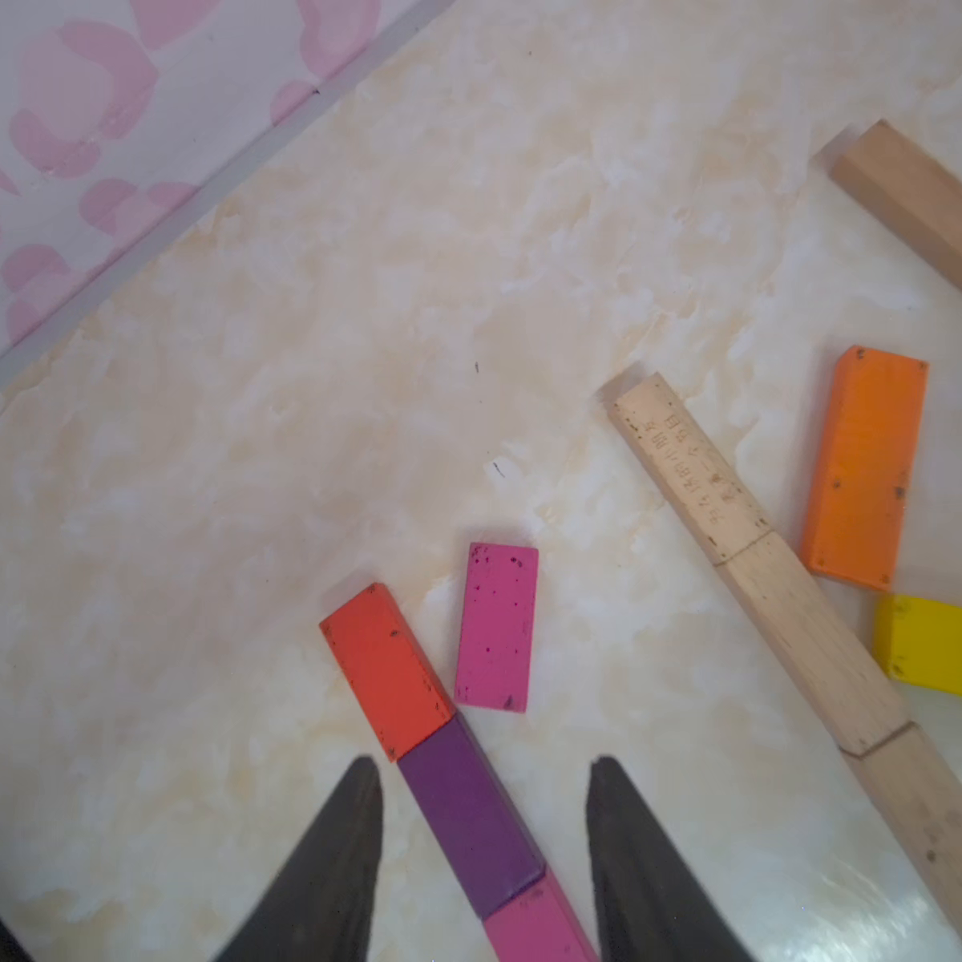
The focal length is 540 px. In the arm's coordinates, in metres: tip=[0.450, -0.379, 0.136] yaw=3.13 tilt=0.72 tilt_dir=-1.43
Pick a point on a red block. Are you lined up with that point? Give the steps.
Red block: at (385, 667)
Where the gripper would land if it went straight down: (525, 692)
Gap right in the image ≈ -0.057 m
Gap up in the image ≈ 0.008 m
Image right, in the arm's axes = (cos(yaw), sin(yaw)) = (cos(3.13), sin(3.13)) = (-1.000, 0.012)
Image up, in the arm's axes = (-sin(yaw), cos(yaw)) = (-0.012, -1.000)
Move = gap right × image right + gap up × image up = -0.057 × (-1.000, 0.012) + 0.008 × (-0.012, -1.000) = (0.057, -0.009) m
New position = tip + move = (0.450, -0.379) + (0.057, -0.009) = (0.507, -0.388) m
Length of the move = √(0.057² + (-0.009)²) = 0.058 m
Lined up (within 0.02 m)? 0.058 ≥ 0.02, so no
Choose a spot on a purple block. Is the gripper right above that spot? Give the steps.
Purple block: at (466, 825)
Where the gripper would land if it went straight down: (525, 692)
Gap right in the image ≈ -0.022 m
Gap up in the image ≈ -0.045 m
Image right, in the arm's axes = (cos(yaw), sin(yaw)) = (cos(3.13), sin(3.13)) = (-1.000, 0.012)
Image up, in the arm's axes = (-sin(yaw), cos(yaw)) = (-0.012, -1.000)
Move = gap right × image right + gap up × image up = -0.022 × (-1.000, 0.012) + (-0.045) × (-0.012, -1.000) = (0.023, 0.045) m
New position = tip + move = (0.450, -0.379) + (0.023, 0.045) = (0.473, -0.334) m
Length of the move = √(0.023² + 0.045²) = 0.051 m
Lined up (within 0.02 m)? 0.051 ≥ 0.02, so no
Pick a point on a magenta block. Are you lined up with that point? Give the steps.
Magenta block: at (535, 923)
Where the gripper would land if it went straight down: (525, 692)
Gap right in the image ≈ 0.002 m
Gap up in the image ≈ -0.075 m
Image right, in the arm's axes = (cos(yaw), sin(yaw)) = (cos(3.13), sin(3.13)) = (-1.000, 0.012)
Image up, in the arm's axes = (-sin(yaw), cos(yaw)) = (-0.012, -1.000)
Move = gap right × image right + gap up × image up = 0.002 × (-1.000, 0.012) + (-0.075) × (-0.012, -1.000) = (-0.001, 0.075) m
New position = tip + move = (0.450, -0.379) + (-0.001, 0.075) = (0.449, -0.304) m
Length of the move = √((-0.001)² + 0.075²) = 0.075 m
Lined up (within 0.02 m)? 0.075 ≥ 0.02, so no
